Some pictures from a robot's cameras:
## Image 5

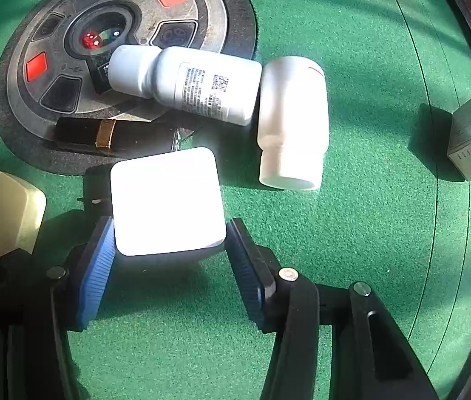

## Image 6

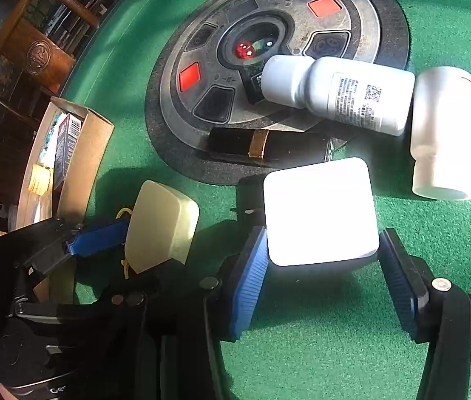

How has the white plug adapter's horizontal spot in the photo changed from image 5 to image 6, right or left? right
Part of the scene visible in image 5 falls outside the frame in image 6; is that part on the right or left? right
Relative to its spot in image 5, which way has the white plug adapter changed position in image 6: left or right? right
